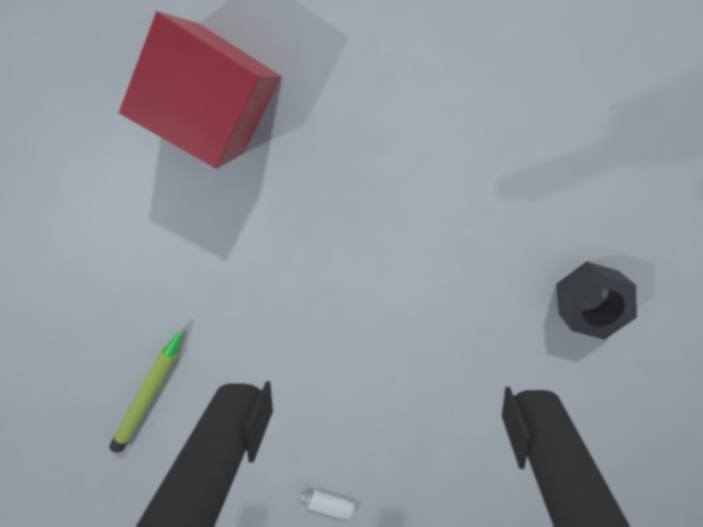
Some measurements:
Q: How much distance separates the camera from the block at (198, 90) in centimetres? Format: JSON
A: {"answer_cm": 16.0}
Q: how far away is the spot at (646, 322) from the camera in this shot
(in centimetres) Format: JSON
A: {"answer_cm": 22.6}
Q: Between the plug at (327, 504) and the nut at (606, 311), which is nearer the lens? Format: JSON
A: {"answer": "nut"}
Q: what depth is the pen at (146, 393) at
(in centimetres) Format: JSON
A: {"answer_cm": 25.2}
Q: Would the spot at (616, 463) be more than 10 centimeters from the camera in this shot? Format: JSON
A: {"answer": true}
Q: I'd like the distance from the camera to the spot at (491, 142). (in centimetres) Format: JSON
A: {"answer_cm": 19.6}
